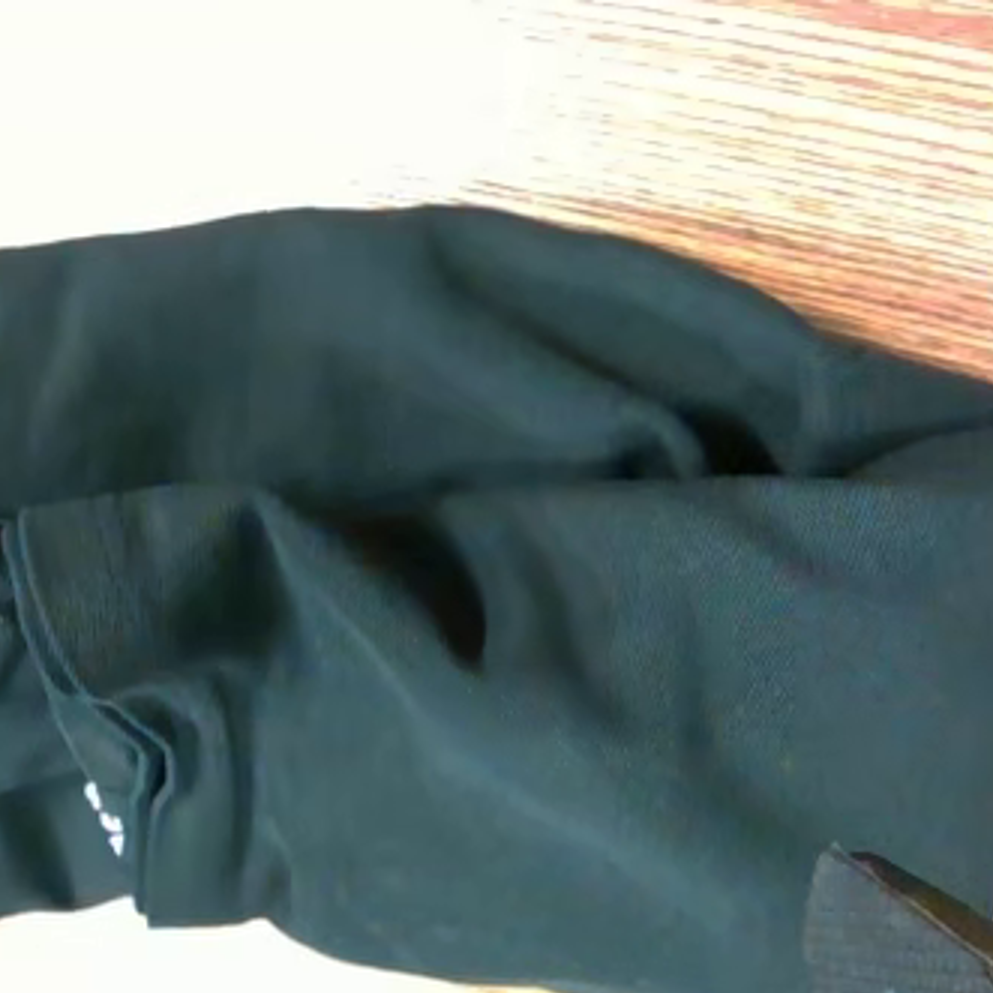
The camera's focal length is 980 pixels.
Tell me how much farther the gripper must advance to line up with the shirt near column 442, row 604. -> About 102 mm, forward only.
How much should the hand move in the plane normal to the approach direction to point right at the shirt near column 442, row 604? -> It's 8 mm to the right and 23 mm down.
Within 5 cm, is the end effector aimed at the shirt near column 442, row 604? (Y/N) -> Y
